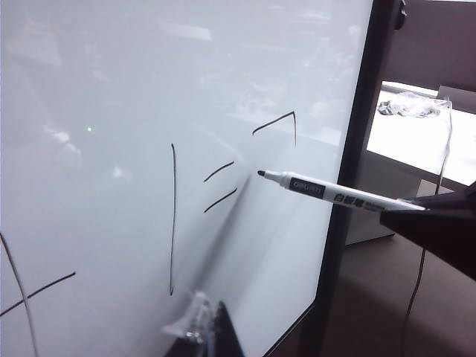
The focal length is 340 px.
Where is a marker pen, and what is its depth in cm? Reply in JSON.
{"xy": [328, 191], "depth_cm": 26.8}
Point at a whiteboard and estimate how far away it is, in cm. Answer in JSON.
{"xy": [113, 82], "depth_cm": 17.4}
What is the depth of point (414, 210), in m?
0.24
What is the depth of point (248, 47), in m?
0.24
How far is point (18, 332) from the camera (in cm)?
18.3
